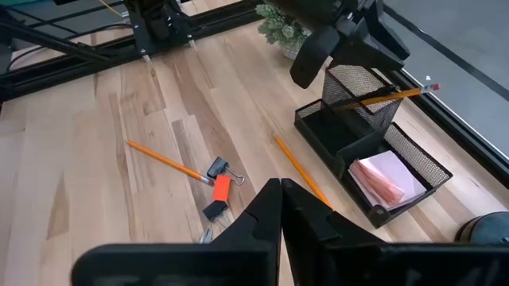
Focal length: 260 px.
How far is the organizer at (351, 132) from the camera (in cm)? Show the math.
Real size ≈ 21.4 cm
Edges: (324, 83), (418, 202)
Size in the image = sqrt((418 - 324)^2 + (202 - 83)^2) = 152 px
Distance from the camera = focal length * real size / size in the image = 260 * 21.4 / 152 = 36.6 cm
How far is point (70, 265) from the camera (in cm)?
34.0
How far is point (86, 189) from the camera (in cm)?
40.3
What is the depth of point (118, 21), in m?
0.668
